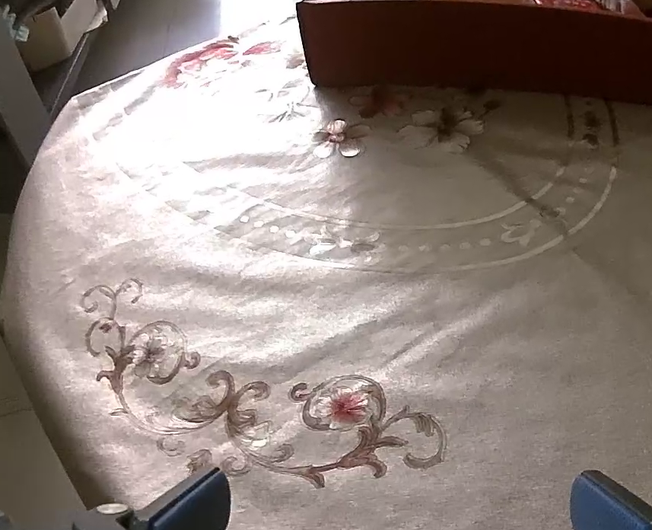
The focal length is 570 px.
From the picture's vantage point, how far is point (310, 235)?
0.967 ft

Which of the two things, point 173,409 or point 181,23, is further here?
point 181,23

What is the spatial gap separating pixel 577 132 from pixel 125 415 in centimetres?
30.2

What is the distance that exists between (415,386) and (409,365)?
1.1 cm

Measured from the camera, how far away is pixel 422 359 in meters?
0.238

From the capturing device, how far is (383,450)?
214 millimetres

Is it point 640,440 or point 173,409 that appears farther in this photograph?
point 173,409

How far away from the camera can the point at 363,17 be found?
33.7 centimetres

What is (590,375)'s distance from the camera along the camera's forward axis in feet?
0.723

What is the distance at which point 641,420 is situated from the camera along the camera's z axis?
20.3 cm

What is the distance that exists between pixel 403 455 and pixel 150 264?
0.172 meters

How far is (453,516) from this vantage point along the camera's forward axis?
0.192m

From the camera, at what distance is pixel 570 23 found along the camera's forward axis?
306 millimetres

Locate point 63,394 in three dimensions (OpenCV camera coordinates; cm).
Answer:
(-13.2, 5.9, 25.5)

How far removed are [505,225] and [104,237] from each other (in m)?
0.228

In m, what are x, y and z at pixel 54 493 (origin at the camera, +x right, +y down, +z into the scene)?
(-0.286, 0.219, 0.497)

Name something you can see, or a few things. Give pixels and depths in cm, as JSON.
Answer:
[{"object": "red open box", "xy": [504, 51], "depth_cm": 33.5}, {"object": "beige flowered cloth", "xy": [436, 288], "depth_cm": 26.1}]

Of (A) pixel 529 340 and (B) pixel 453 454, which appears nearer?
(B) pixel 453 454
